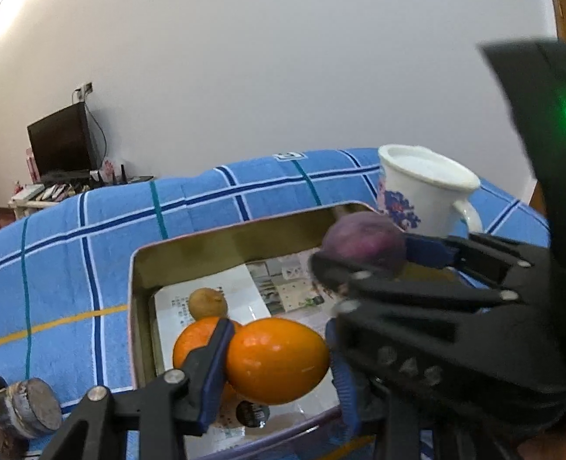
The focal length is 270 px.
depth of the spot at pixel (352, 310)
Report lengths in cm. Number only.
Answer: 8
Need the farther of the spot at pixel (441, 130) and the spot at pixel (504, 267) from the camera.
Answer: spot at pixel (441, 130)
In this picture, how far from the camera is the spot at pixel (347, 233) (cm)? Number only.
Answer: 14
Please report the distance between the lens and the spot at pixel (122, 242). Report lengths in cm. Number only.
Answer: 21
How far do you reckon the spot at pixel (504, 267) is from the spot at pixel (441, 130) (cm)? Number only.
Answer: 113
